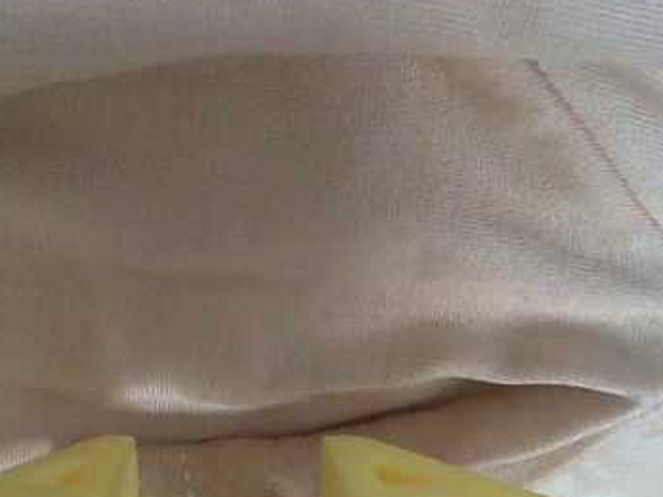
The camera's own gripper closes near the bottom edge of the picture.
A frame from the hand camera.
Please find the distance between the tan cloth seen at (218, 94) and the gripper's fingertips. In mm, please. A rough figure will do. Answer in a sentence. The gap is 47 millimeters.
